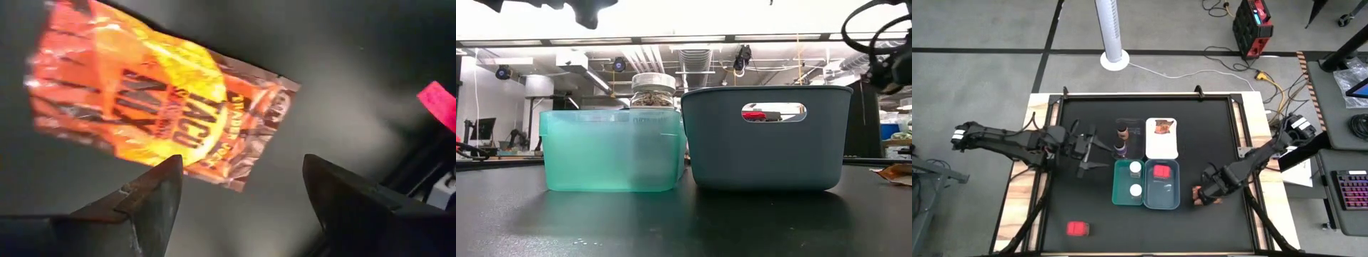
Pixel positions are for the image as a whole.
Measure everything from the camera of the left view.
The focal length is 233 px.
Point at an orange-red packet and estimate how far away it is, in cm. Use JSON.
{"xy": [142, 107], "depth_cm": 13.3}
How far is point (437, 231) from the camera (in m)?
0.047
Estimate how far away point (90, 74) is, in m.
0.125
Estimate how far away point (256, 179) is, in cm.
17.1
